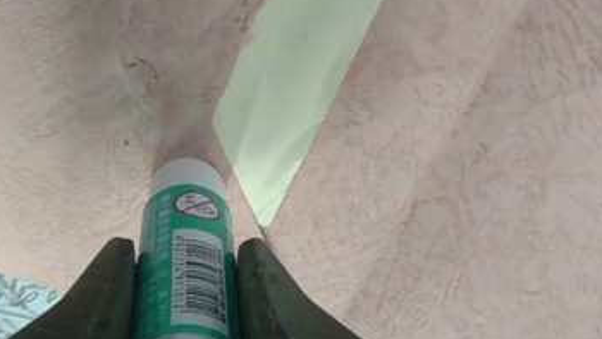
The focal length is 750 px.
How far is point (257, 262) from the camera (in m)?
0.125
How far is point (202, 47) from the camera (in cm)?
16.0
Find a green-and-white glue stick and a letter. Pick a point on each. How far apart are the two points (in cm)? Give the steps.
Green-and-white glue stick: pixel (190, 317), depth ≈ 11.8 cm
Letter: pixel (332, 24), depth ≈ 15.5 cm
Gap in the image plane ≈ 6.1 cm
Depth gap = 15.5 − 11.8 = 3.7 cm
Total distance = √(gap in the image plane² + depth gap²) = √(6.1² + 3.7²) = 7.1 cm
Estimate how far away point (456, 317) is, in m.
0.188
